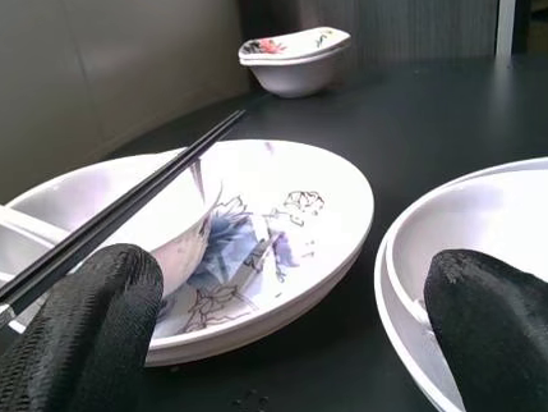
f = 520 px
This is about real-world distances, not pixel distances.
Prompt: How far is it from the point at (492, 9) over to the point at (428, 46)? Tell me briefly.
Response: Somewhere around 9.1 cm.

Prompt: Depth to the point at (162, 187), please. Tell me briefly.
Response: The depth is 28.3 cm.

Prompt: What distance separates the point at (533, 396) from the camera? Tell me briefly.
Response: The camera is 6.9 cm from the point at (533, 396).

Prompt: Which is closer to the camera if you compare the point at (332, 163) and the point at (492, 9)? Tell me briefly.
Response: The point at (332, 163), it seems.

